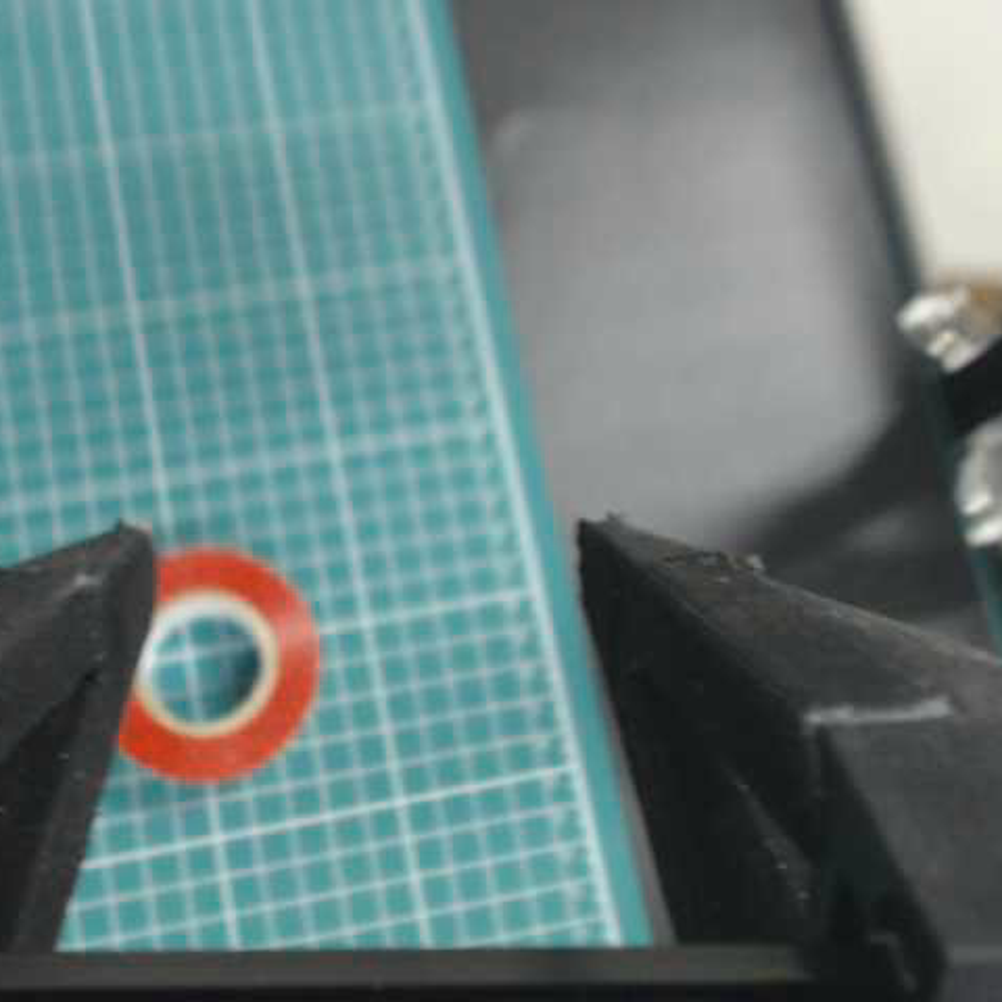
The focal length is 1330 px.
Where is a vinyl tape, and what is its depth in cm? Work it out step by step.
Position in the image: (295, 675)
Endpoints: (203, 784), (252, 557)
Size in the image = √((252 - 203)² + (784 - 557)²) = 232 px
True size ≈ 6.0 cm
Depth = focal length · true size / size in the image = 1330 · 6.0 / 232 = 34.4 cm
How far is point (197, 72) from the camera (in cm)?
40.4
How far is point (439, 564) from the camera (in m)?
0.375
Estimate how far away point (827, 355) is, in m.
0.401
